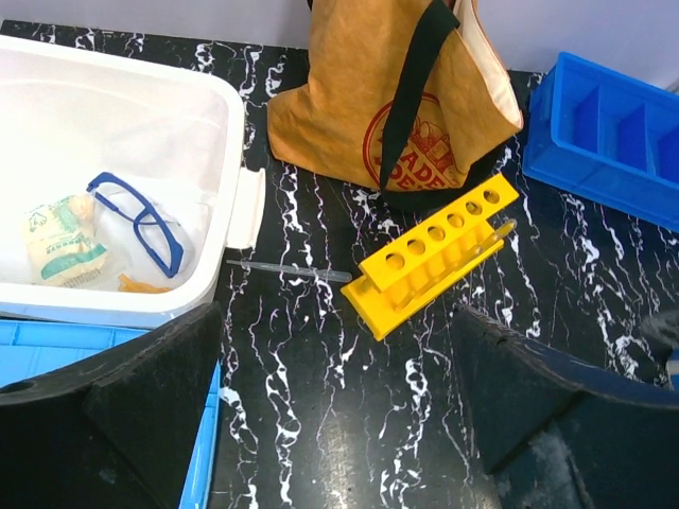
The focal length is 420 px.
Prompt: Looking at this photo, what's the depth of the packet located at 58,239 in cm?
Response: 44.3 centimetres

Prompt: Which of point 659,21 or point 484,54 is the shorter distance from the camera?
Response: point 484,54

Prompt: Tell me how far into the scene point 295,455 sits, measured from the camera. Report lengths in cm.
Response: 44.0 centimetres

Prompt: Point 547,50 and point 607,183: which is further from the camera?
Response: point 547,50

